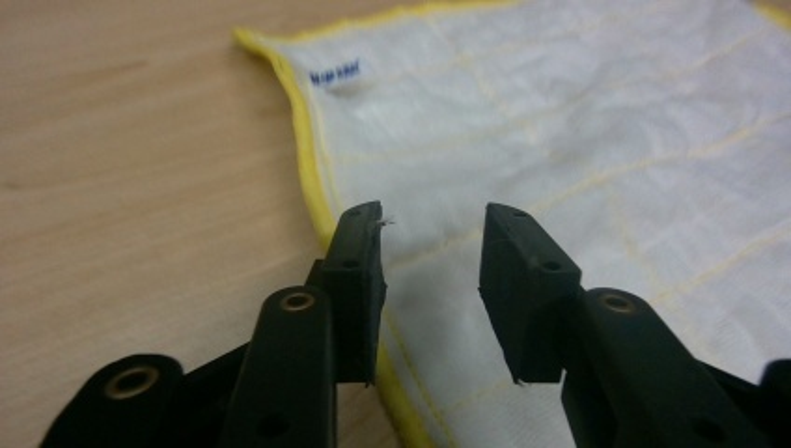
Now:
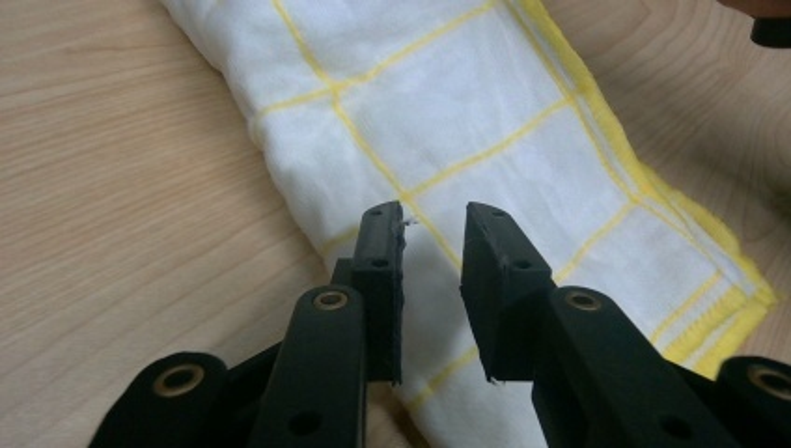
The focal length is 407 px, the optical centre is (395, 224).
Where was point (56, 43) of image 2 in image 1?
[478, 39]
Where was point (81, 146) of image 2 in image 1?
[516, 108]
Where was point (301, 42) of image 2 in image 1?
moved
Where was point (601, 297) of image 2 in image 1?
on the gripper
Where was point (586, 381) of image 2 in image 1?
on the gripper
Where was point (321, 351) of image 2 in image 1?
on the gripper
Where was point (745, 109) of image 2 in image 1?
out of view
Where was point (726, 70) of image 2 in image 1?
out of view
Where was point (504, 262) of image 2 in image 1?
on the gripper
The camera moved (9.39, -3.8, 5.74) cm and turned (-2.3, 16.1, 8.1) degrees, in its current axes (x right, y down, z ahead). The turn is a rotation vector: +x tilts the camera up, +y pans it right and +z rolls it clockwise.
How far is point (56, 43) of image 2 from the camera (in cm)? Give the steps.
In image 1: (478, 39)
Lens distortion: small
Corrected for the turn = (478, 39) rotated by (2.3, -16.1, -8.1) degrees = (335, 19)
Parallax in x = 335 - 56 = 279 px
Pixels from centre = 335 - 395 = -60 px
Depth = (focal length × move right - pixels from centre × move ahead) / parallax = (407 × 9.39 - (-60) × 5.74) / 279 = (3821.73 - (-344.4)) / 279 = 4166.13 / 279 = 14.9 cm
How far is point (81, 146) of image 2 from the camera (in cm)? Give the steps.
In image 1: (516, 108)
Lens distortion: small
Corrected for the turn = (516, 108) rotated by (2.3, -16.1, -8.1) degrees = (381, 87)
Parallax in x = 381 - 81 = 300 px
Pixels from centre = 381 - 395 = -14 px
Depth = (focal length × move right - pixels from centre × move ahead) / parallax = (407 × 9.39 - (-14) × 5.74) / 300 = (3821.73 - (-80.36)) / 300 = 3902.09 / 300 = 13.0 cm
